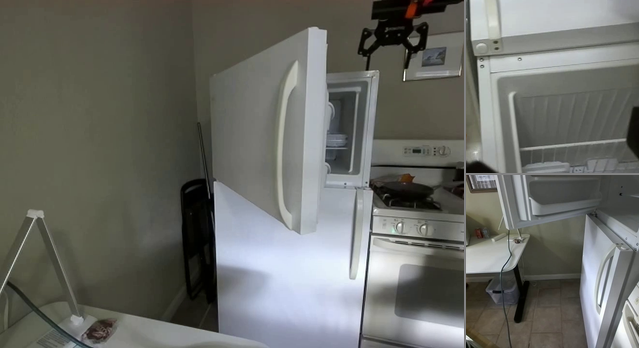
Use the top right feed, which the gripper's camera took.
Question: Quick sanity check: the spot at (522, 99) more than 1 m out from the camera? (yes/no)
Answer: no

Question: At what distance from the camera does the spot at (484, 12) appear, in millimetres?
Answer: roughly 703 mm

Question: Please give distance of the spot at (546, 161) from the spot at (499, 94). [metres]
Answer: roughly 0.342 m

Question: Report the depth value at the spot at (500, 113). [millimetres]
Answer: roughly 644 mm

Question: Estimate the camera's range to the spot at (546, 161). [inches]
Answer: roughly 37.5 in

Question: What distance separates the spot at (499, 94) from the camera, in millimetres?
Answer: roughly 695 mm

